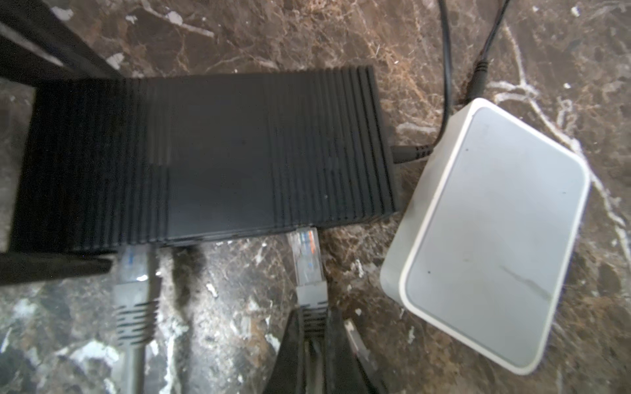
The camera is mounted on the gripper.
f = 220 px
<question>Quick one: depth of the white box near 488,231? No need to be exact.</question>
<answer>About 10 centimetres.</answer>
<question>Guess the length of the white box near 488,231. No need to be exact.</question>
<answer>Probably 10 centimetres.</answer>
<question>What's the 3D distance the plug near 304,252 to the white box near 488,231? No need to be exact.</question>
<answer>Around 8 centimetres.</answer>
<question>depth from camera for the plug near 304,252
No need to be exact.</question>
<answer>Around 10 centimetres.</answer>
